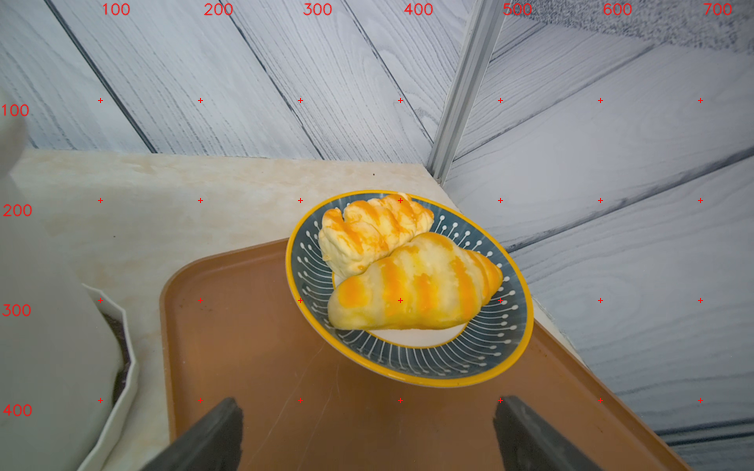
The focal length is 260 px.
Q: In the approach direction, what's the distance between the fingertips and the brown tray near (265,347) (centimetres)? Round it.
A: 7 centimetres.
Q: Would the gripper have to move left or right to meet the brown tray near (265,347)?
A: Left.
